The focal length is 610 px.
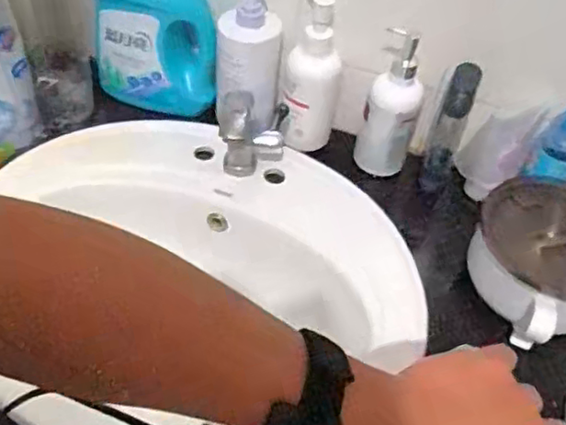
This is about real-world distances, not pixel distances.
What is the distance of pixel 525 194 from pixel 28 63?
621mm

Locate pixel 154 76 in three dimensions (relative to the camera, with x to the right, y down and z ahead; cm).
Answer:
(-17.9, -18.9, 82.4)

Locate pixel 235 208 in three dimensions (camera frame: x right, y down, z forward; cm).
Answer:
(-6.2, -0.6, 78.2)

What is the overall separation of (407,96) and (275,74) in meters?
0.18

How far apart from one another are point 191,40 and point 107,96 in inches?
6.28

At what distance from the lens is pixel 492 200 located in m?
0.71

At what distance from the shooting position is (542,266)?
70.3 centimetres

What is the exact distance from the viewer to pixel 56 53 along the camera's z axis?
771mm

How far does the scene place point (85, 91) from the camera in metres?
0.82

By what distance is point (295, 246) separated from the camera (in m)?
0.76

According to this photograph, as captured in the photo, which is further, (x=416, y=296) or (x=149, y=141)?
(x=149, y=141)

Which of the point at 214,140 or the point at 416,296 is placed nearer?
the point at 416,296

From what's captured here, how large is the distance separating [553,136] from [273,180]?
1.099 feet

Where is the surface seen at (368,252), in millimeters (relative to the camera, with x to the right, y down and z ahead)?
(100, 46, 735)

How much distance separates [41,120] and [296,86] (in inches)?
13.73

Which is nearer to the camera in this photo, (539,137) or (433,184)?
(539,137)

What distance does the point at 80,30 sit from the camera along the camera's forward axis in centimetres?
77.4

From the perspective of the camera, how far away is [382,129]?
75.7 cm

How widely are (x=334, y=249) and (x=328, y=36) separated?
258mm

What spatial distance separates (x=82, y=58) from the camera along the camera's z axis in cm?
79.5

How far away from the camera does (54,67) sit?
2.546 feet
